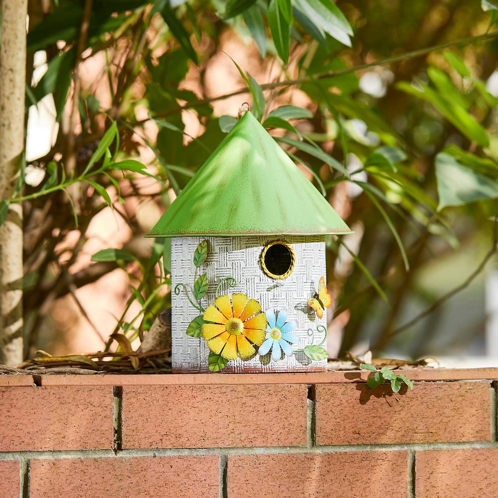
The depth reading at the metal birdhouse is 87.5 centimetres.
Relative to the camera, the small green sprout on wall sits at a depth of 87.7 centimetres.
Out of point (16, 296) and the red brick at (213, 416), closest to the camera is the red brick at (213, 416).
